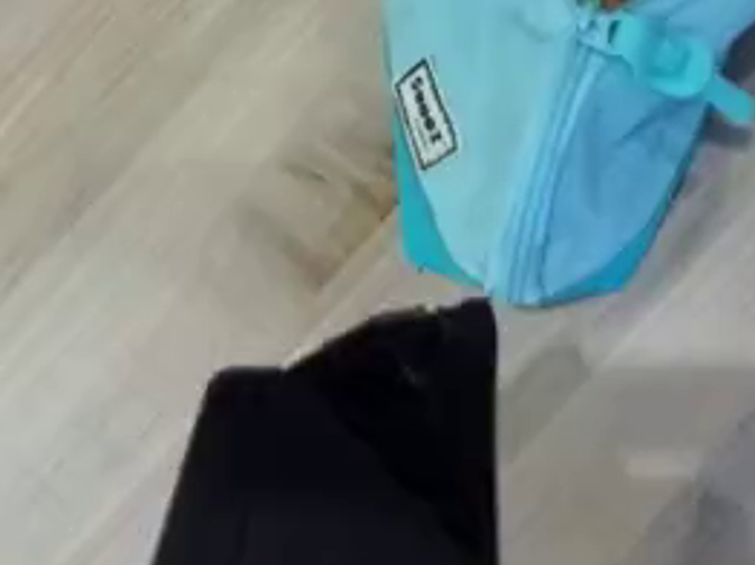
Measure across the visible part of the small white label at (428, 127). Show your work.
True size ≈ 3.1 cm
Edges: (410, 71), (440, 161)
Apparent size = √((440 - 410)² + (161 - 71)²) = 95 px
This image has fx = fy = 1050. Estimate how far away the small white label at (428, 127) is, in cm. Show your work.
Distance from the camera = focal length × true size / apparent size = 1050 × 3.1 / 95 = 34.3 cm
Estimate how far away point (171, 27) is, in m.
0.41
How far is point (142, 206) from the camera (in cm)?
39.4
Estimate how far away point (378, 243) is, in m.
0.37
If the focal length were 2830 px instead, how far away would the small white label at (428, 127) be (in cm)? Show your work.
Distance from the camera = focal length × true size / apparent size = 2830 × 3.1 / 95 = 92.3 cm
